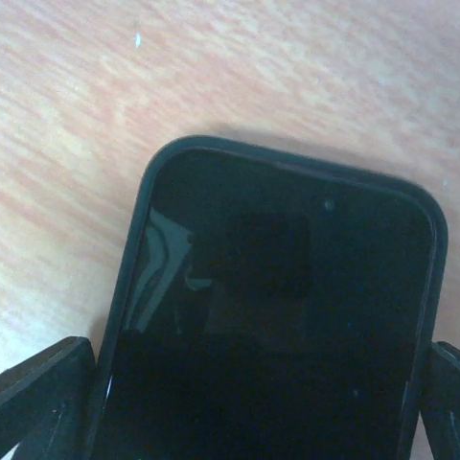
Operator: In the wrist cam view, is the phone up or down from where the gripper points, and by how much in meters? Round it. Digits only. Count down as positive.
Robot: -0.01
